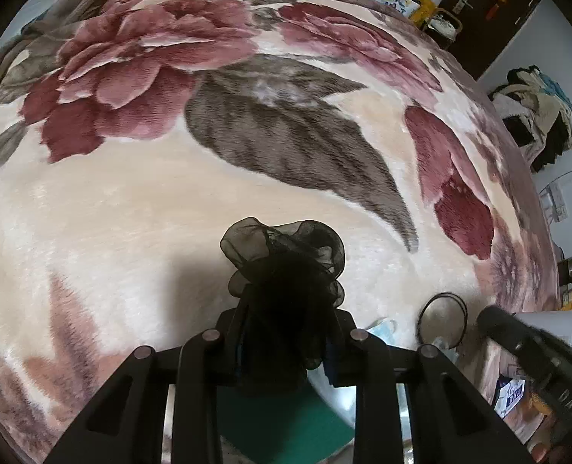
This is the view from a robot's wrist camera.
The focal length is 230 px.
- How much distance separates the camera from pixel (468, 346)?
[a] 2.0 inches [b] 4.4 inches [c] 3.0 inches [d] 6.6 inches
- d
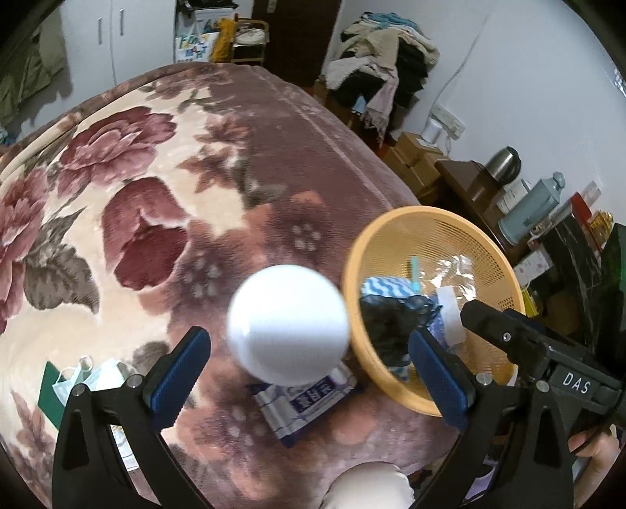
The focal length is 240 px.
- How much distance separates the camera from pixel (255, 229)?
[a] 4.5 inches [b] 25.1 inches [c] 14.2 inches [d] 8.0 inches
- c
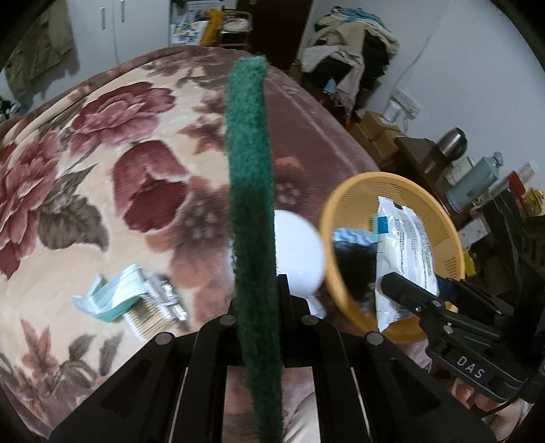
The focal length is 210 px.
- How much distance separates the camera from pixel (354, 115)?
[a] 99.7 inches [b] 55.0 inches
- b
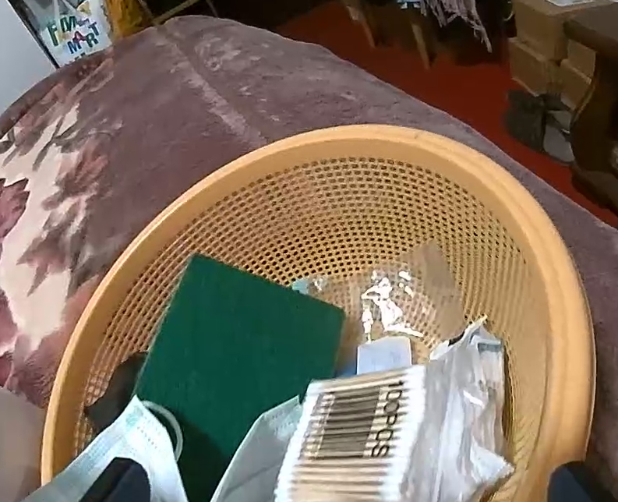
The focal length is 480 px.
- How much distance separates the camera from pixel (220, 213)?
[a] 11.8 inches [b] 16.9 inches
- a
